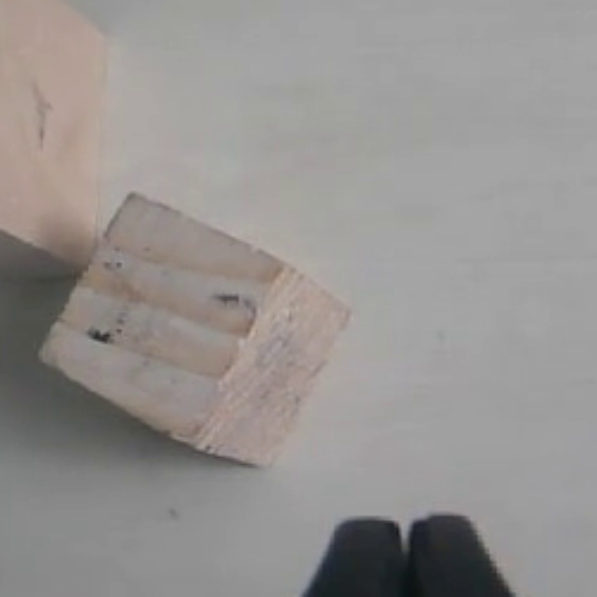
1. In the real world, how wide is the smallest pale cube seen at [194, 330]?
Approximately 6.5 cm
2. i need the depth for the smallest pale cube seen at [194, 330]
Approximately 28.6 cm
